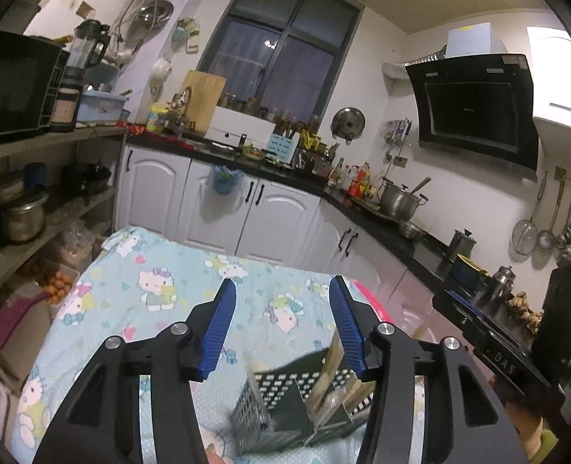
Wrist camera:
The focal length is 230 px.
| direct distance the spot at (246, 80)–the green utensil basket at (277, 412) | 2.09 meters |
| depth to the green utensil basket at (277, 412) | 0.25 meters |
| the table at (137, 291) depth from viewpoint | 0.38 meters |
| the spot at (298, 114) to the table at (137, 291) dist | 1.88 meters |
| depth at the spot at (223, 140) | 1.68 meters |
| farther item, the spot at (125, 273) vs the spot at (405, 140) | the spot at (405, 140) |
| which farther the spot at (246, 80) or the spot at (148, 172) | the spot at (246, 80) |
